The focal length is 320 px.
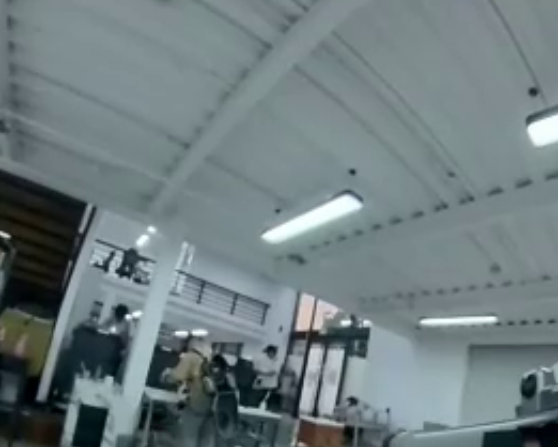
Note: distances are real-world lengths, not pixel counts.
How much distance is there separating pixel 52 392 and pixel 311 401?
374.5 cm

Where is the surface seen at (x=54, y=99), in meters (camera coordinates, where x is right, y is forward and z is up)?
(-1.858, 2.452, 1.154)

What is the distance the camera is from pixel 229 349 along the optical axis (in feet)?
15.272

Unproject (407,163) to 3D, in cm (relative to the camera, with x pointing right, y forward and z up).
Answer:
(100.4, 254.2, 49.9)

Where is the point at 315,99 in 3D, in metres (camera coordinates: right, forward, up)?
(0.245, 2.227, 0.847)

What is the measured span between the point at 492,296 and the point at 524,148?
8.696 feet

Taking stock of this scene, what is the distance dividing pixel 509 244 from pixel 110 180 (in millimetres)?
4394

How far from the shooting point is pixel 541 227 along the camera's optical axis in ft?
8.810

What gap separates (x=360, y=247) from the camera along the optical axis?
3542 mm

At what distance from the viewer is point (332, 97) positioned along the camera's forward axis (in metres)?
2.184

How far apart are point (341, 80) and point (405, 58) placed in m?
0.410

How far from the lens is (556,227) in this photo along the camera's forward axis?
261.2 centimetres

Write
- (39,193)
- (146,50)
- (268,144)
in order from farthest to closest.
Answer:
(39,193) > (268,144) > (146,50)

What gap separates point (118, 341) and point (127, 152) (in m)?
2.054

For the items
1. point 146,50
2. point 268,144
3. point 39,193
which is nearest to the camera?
point 146,50

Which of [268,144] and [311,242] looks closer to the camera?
[268,144]

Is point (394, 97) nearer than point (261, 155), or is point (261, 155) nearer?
point (394, 97)

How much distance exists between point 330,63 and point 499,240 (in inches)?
98.30

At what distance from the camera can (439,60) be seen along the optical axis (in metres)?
1.763

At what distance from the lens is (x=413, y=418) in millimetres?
4189

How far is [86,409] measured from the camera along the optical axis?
7.476 feet

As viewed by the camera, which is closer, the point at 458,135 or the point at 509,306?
the point at 458,135

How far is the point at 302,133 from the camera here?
8.266 ft
